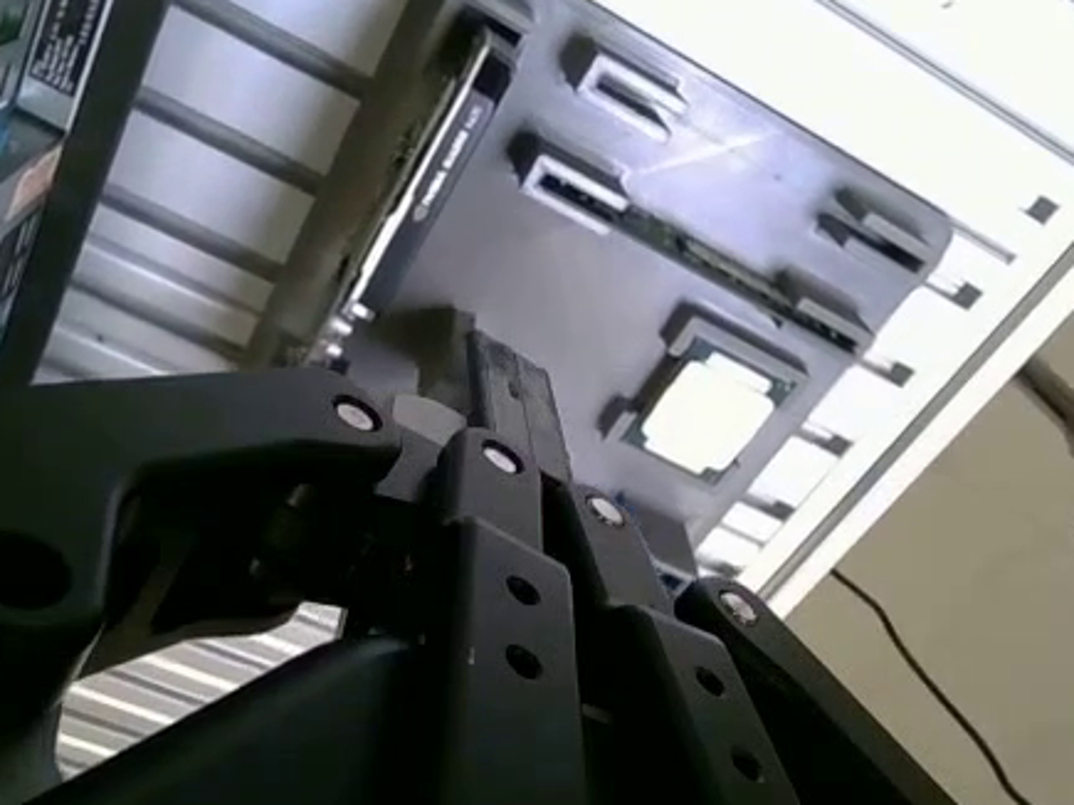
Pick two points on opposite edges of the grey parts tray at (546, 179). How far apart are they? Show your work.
Physical size ≈ 21.5 cm
Edge pixels: (347, 140), (847, 370)
Apparent size = sqrt((847 - 347)^2 + (370 - 140)^2) = 550 px
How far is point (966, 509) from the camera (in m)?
1.48
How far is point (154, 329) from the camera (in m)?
0.39
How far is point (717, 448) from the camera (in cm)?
39.3
